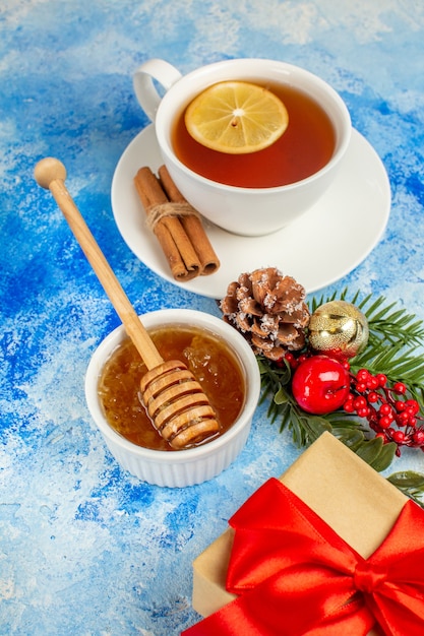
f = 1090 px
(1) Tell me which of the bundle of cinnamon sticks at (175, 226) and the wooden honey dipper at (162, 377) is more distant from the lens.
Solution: bundle of cinnamon sticks
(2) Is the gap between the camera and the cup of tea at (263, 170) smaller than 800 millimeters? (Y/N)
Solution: Y
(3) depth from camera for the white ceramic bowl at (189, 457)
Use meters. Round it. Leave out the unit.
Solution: 0.49
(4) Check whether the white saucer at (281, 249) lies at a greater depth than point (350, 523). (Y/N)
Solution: Y
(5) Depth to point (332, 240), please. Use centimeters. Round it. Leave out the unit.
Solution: 58
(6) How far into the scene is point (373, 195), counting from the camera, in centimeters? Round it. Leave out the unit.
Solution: 60
